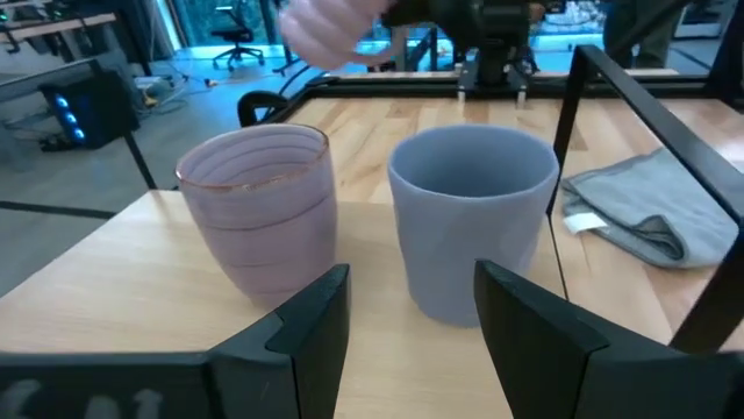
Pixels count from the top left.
Input: Leave the leftmost of the two items and take the other. Which one gets taken, the lilac mug at (272,217) or the dusty blue ceramic mug at (473,172)?
1: the lilac mug 2: the dusty blue ceramic mug
Output: 2: the dusty blue ceramic mug
Input: Which side of the lilac mug at (272,217), right or left in the image, would need padding to protect it from a sideways knock against the dusty blue ceramic mug at (473,172)?
1: right 2: left
Output: 1: right
